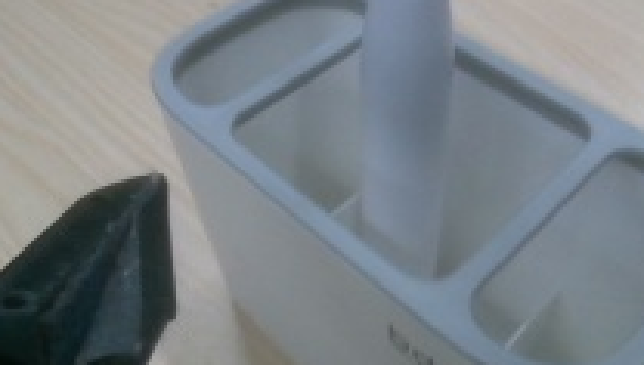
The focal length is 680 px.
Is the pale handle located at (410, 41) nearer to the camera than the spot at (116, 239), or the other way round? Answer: The spot at (116, 239) is in front.
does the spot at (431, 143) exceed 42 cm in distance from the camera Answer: nope
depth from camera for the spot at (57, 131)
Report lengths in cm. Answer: 33.3 cm, roughly.
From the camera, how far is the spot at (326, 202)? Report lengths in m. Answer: Approximately 0.240 m.
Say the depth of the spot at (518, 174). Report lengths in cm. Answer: Close to 19.8 cm.
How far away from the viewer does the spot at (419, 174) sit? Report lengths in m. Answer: 0.179 m or so.
